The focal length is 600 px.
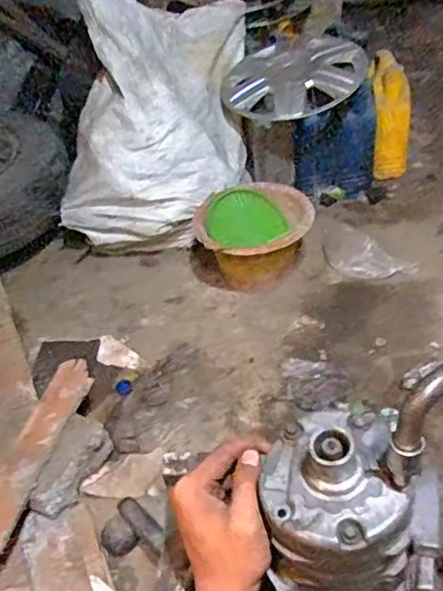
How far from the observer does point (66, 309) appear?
134.1 cm

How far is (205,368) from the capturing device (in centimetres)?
115.8

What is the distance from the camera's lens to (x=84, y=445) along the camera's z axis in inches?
38.26

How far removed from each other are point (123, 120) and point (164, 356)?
0.51 meters

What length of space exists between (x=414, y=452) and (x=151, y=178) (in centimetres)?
107.3

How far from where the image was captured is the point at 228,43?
152.5 cm

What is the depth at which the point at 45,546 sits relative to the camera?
0.91 metres

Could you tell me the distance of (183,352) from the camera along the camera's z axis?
120.1cm

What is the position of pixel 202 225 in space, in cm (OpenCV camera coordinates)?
(-3.8, -14.3, 125.8)

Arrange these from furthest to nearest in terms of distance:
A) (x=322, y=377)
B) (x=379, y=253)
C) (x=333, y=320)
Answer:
(x=379, y=253), (x=333, y=320), (x=322, y=377)

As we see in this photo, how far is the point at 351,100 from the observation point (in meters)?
1.43

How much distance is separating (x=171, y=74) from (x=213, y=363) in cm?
64.5

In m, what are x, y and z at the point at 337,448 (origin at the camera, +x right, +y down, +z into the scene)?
(0.076, 0.100, 0.392)

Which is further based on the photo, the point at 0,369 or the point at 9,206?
the point at 9,206

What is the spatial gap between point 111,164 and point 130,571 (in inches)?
32.30

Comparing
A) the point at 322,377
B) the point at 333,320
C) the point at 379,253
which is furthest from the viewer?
the point at 379,253

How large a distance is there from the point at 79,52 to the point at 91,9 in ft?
0.86

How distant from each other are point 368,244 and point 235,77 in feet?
1.74

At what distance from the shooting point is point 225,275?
132.5 centimetres

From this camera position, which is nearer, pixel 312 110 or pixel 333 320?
pixel 333 320

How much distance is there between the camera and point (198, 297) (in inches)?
50.16

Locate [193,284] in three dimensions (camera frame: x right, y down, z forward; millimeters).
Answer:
(-60, -23, 1304)
